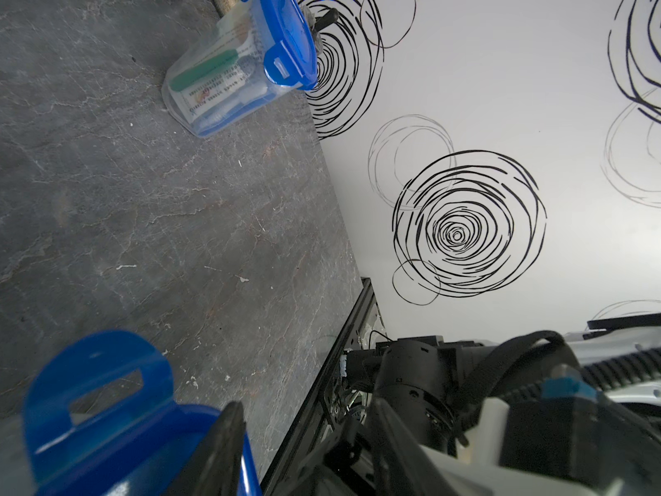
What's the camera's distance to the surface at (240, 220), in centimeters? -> Approximately 34.5 cm.
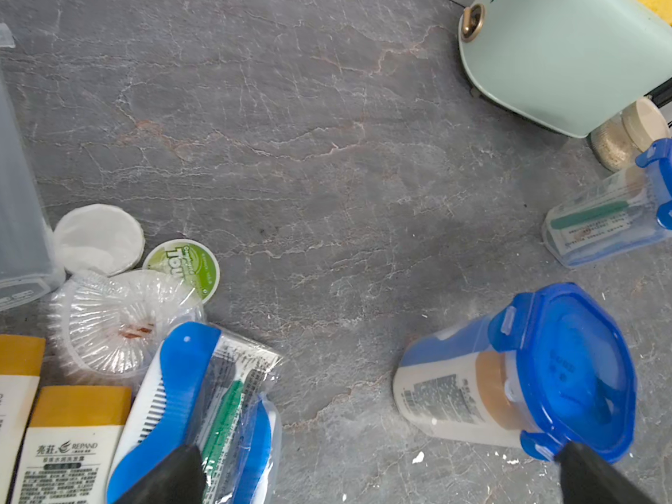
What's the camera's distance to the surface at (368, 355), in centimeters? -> Approximately 30.5 cm.
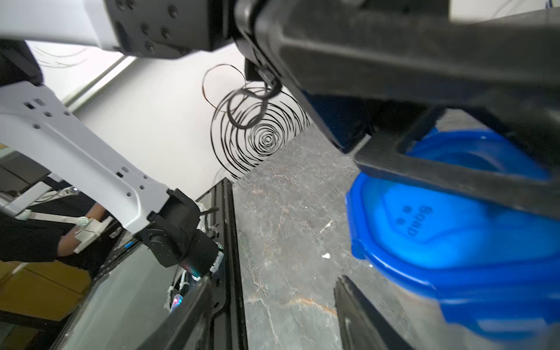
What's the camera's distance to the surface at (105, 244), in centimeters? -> Approximately 104.8 cm.
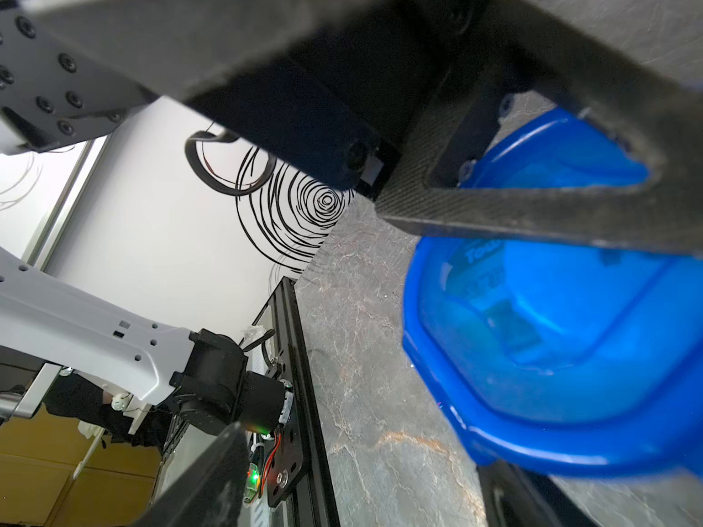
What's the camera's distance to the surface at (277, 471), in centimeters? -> Approximately 35.3 cm.
